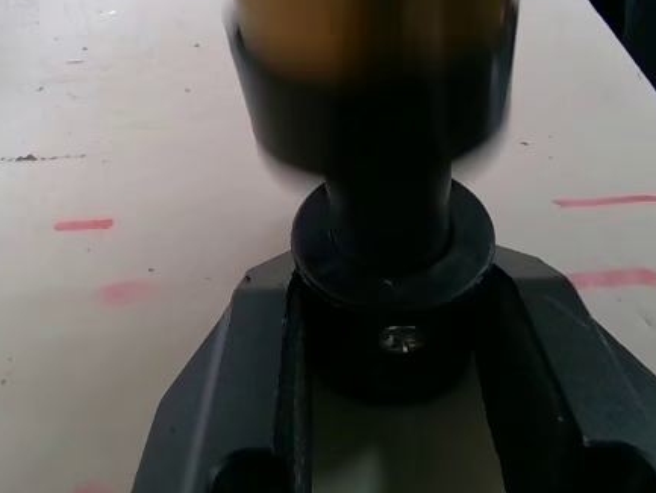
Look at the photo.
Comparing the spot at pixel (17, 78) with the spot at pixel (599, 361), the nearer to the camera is the spot at pixel (599, 361).
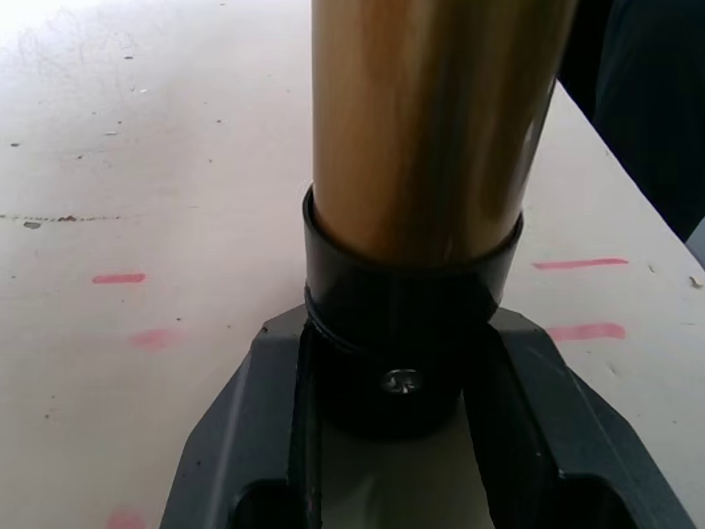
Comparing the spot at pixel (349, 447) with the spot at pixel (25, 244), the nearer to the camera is the spot at pixel (349, 447).
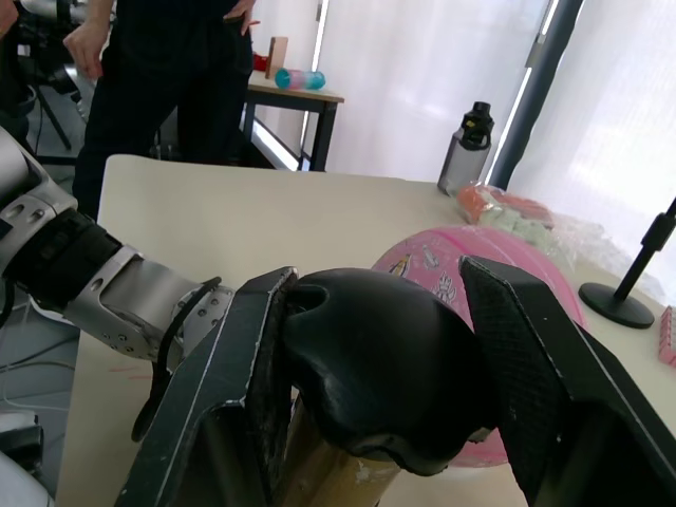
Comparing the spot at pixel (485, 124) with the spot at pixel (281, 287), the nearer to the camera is the spot at pixel (281, 287).
